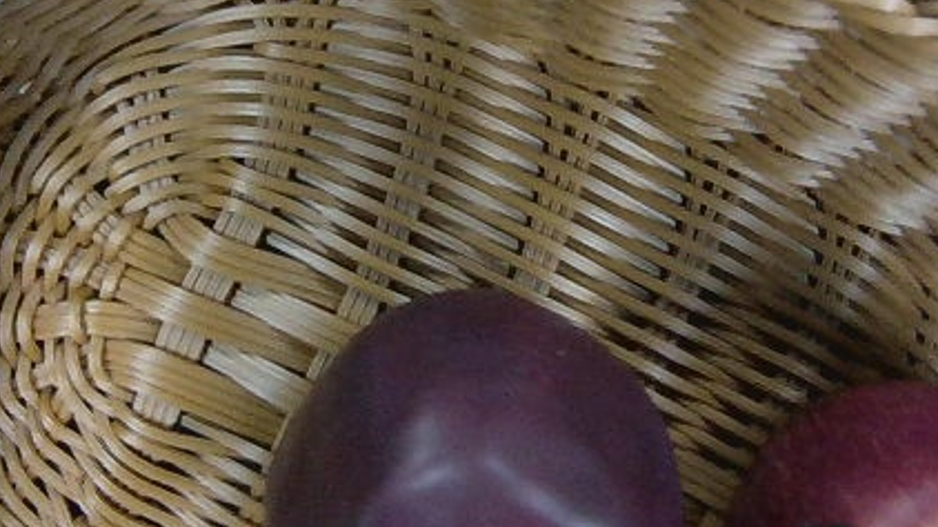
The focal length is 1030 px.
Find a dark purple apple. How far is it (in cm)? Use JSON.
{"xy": [476, 494], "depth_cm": 16.1}
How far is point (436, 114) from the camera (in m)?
0.23
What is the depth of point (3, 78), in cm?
22.7
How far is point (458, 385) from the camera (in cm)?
17.1
